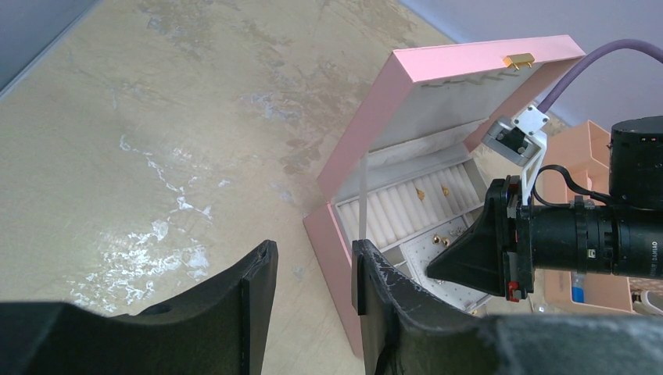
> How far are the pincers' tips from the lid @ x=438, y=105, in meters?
approximately 0.207 m
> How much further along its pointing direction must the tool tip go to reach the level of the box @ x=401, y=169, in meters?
approximately 0.203 m
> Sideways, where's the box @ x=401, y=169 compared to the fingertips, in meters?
right by 0.084 m
